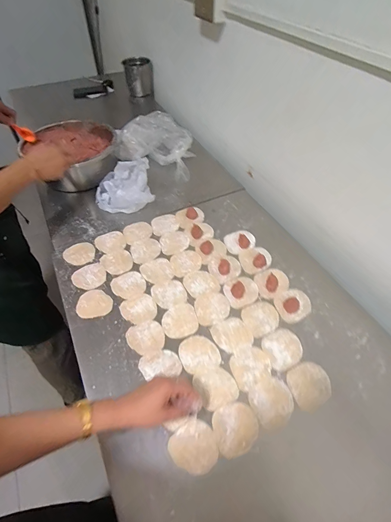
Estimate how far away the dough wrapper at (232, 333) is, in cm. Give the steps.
Edges: (215, 343), (248, 328)
Real size ≈ 7.6 cm
Size in pixels = √((248 - 215)² + (343 - 328)²) = 36 px
Focal length ≈ 290 px
Depth = focal length · real size / size in pixels = 290 · 7.6 / 36 = 61.2 cm
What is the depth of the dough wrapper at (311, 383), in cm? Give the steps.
Edges: (298, 364), (321, 406)
Real size ≈ 9.1 cm
Size in pixels = √((321 - 298)² + (406 - 364)²) = 48 px
Depth = focal length · real size / size in pixels = 290 · 9.1 / 48 = 55.0 cm
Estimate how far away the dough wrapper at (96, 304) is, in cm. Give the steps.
Edges: (76, 305), (113, 305)
Real size ≈ 8.5 cm
Size in pixels = 113 - 76 = 37 px
Depth = focal length · real size / size in pixels = 290 · 8.5 / 37 = 66.6 cm
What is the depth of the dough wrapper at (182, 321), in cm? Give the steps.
Edges: (161, 321), (198, 321)
Real size ≈ 8.2 cm
Size in pixels = 198 - 161 = 37 px
Depth = focal length · real size / size in pixels = 290 · 8.2 / 37 = 64.3 cm
